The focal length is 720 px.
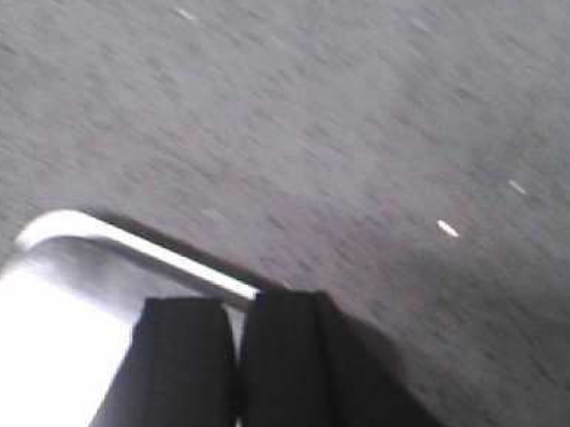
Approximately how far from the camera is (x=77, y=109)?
31.6 centimetres

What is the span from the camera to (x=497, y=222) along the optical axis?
0.30 meters

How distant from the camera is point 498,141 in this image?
0.30 meters

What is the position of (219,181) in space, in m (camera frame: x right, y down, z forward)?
(-0.028, -0.014, 0.306)

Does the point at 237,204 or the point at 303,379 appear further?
the point at 237,204

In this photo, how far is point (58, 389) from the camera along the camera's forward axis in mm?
286

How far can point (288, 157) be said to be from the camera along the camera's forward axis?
0.31 m

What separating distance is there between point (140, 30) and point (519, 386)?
8.48 inches

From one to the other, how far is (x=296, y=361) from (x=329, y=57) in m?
0.23

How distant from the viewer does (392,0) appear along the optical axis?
319 mm

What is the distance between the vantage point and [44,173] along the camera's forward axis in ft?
1.02

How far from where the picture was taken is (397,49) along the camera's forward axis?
31.4 cm

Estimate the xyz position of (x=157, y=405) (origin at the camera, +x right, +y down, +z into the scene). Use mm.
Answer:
(-15, 22, 84)

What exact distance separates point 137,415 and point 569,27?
11.23 inches

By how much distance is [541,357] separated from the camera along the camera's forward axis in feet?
0.95

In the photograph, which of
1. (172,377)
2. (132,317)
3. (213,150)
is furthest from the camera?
(213,150)

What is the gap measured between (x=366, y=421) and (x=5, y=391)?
9.62 inches

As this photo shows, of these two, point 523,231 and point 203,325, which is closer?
point 203,325

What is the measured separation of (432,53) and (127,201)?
14.6cm

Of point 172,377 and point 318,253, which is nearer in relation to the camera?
point 172,377

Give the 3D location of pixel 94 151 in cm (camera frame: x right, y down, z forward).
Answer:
(-8.4, -2.7, 31.1)

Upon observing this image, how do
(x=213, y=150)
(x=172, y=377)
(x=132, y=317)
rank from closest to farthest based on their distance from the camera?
(x=172, y=377) < (x=132, y=317) < (x=213, y=150)

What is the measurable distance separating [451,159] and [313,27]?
0.08 metres
